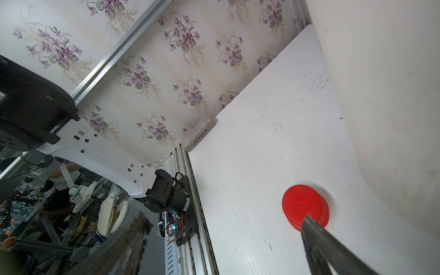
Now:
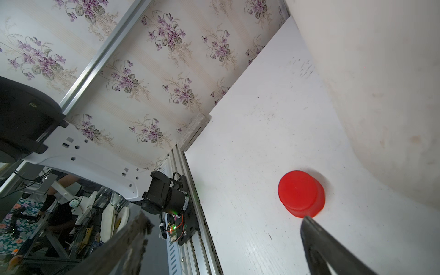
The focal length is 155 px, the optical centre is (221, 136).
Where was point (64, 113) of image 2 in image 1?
[76, 104]
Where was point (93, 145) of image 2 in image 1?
[101, 138]
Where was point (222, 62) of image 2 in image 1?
[233, 67]
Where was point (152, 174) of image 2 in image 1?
[156, 172]
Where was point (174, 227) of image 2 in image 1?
[174, 227]
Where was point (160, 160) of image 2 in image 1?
[163, 157]
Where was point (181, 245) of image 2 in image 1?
[179, 246]
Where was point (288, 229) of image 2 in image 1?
[289, 242]
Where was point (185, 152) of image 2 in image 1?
[189, 152]
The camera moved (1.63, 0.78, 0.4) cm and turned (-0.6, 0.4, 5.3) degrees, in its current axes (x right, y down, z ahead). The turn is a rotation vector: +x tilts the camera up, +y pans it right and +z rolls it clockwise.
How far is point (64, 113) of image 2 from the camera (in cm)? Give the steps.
Same point in image 1: (76, 104)
Lens distortion: small
With the camera's turn undone = (76, 104) rotated by (0.6, -0.4, -5.3) degrees = (71, 116)
Parallax in x = 71 - 64 = 7 px, too small to triangulate
Depth by eye: about 49.9 cm
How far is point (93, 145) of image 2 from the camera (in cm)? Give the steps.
Same point in image 1: (101, 138)
Lens distortion: small
With the camera's turn undone = (101, 138) rotated by (0.6, -0.4, -5.3) degrees = (100, 148)
Parallax in x = 100 - 93 = 7 px, too small to triangulate
Depth by eye: about 31.7 cm
